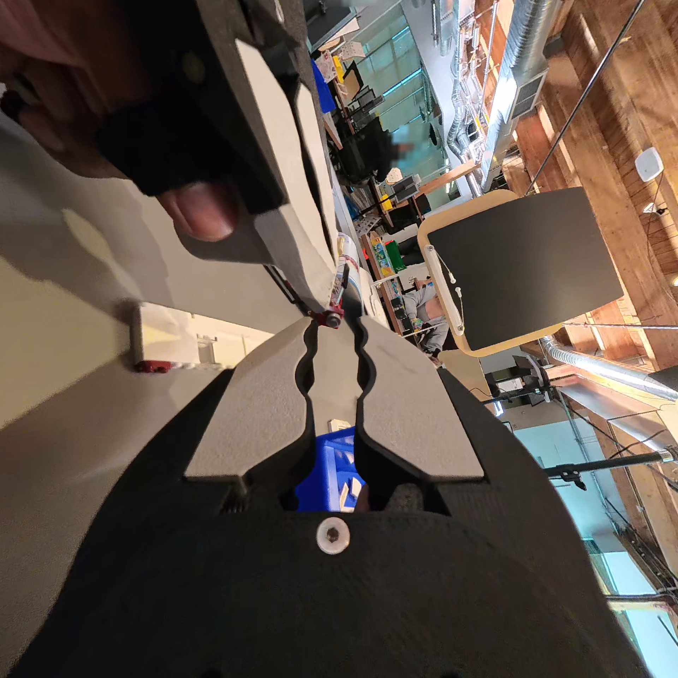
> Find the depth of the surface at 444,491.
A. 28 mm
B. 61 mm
B
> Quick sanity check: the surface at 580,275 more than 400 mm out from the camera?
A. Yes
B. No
A
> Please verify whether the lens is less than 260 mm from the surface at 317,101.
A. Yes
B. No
A
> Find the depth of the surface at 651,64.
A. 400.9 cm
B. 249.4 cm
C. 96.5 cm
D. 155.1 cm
B
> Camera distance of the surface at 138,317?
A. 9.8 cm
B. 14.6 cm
B
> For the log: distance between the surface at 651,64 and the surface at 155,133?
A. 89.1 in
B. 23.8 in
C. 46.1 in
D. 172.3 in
D
